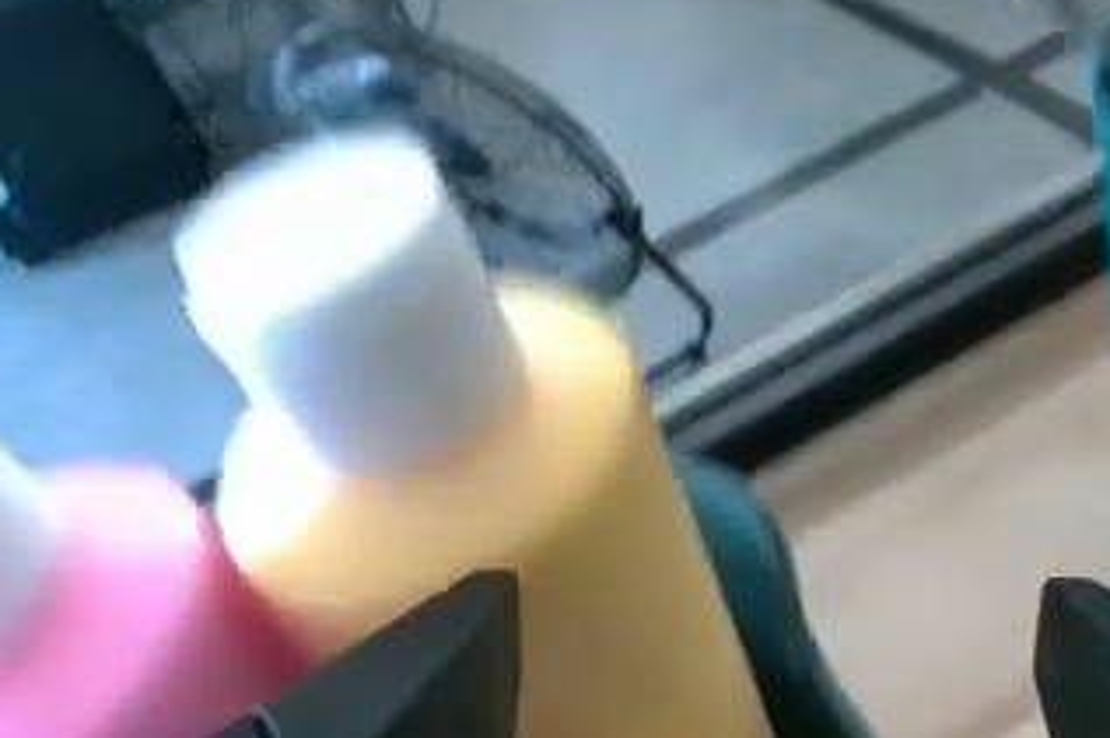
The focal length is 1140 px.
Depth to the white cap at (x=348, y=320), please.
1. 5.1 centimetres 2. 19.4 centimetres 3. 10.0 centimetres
3.
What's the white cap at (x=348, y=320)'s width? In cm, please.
2.5 centimetres
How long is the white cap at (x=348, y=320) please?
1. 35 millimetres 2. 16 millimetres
1.
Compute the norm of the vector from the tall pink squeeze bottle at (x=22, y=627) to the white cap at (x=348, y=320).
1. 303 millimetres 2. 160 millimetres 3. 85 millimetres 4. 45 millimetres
4.
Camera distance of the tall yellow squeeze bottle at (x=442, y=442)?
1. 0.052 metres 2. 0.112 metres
2.
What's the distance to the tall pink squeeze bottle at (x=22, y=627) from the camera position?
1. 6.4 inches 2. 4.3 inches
2.
